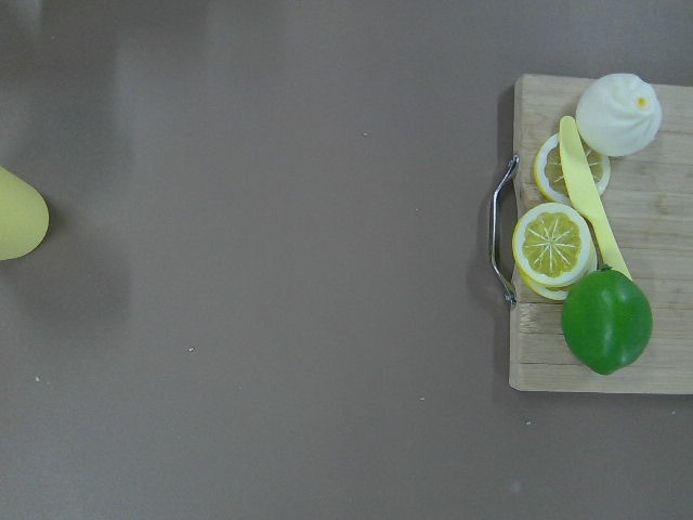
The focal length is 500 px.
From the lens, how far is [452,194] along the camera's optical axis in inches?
15.23

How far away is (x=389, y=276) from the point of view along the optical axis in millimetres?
379

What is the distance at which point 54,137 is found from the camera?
1.202 feet

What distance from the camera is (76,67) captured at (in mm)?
371

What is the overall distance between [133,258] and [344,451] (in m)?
0.208

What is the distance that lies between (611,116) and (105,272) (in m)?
0.374

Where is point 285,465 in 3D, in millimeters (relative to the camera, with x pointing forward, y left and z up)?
(365, 45, -147)

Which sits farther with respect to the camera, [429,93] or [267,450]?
[429,93]

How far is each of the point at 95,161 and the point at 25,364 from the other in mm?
153

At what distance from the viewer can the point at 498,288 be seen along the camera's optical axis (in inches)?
15.15

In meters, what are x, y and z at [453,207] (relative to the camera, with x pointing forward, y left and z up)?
(0.386, -0.081, 0.043)

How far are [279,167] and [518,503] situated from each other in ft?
1.012

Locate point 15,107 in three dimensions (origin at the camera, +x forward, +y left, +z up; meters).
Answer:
(0.365, 0.242, 0.113)

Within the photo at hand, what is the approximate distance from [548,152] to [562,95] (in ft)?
0.155

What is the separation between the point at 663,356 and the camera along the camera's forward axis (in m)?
0.378

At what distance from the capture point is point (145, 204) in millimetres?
369

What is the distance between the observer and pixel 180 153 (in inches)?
14.67

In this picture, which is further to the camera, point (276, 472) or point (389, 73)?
point (389, 73)

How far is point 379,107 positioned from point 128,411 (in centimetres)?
29.0

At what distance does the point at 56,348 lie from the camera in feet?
1.174
